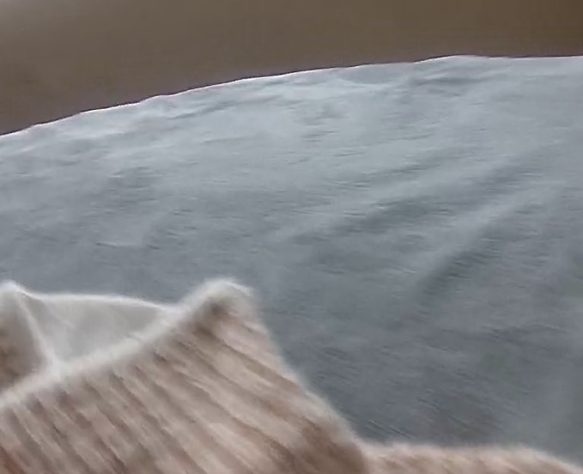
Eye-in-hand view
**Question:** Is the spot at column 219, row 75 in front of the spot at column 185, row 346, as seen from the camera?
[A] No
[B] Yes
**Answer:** [A] No

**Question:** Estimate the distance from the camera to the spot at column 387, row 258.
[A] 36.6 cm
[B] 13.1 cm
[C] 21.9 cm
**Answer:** [A] 36.6 cm

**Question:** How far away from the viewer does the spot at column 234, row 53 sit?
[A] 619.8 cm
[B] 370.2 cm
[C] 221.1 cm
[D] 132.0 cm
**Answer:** [D] 132.0 cm

